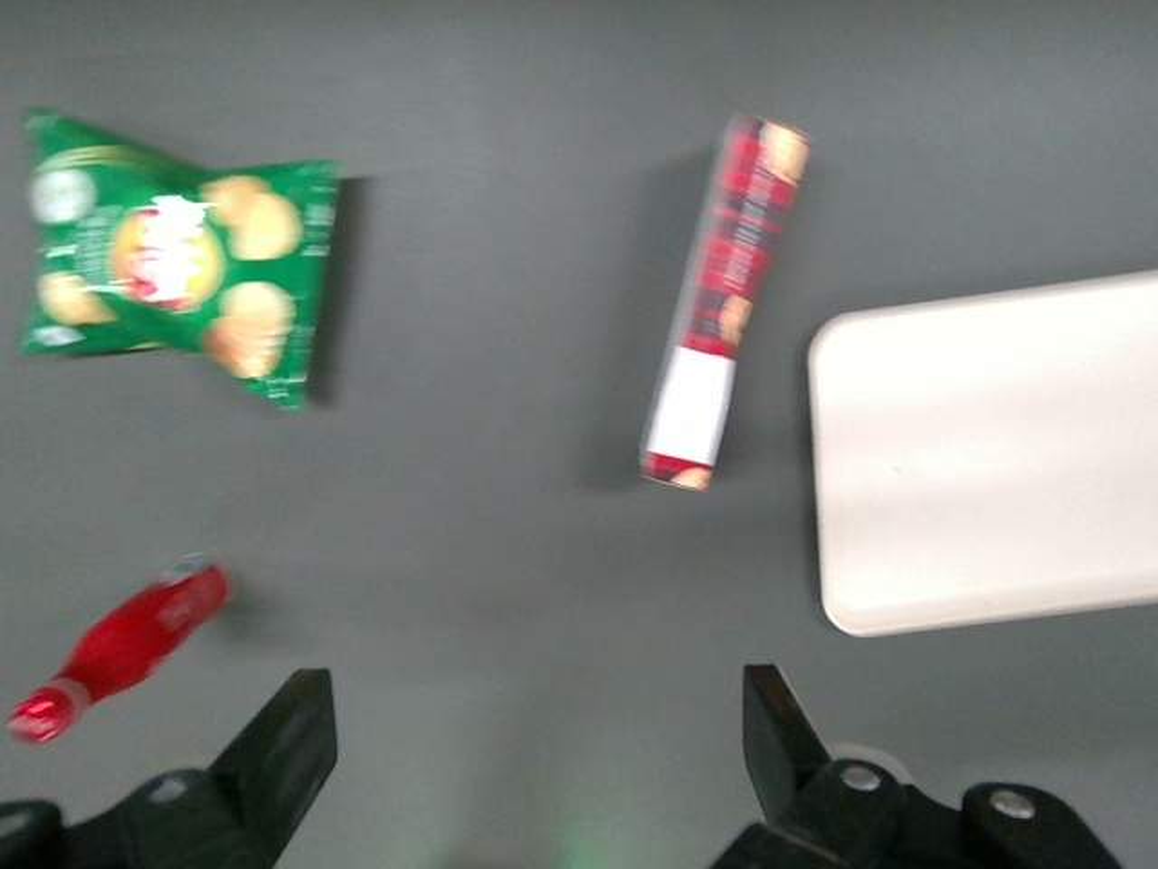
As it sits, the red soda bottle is 7.3 in tall.
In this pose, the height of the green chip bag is 3.1 in.
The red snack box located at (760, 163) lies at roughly 16.8 in from the camera.
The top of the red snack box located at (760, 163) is 3.7 in above the table.
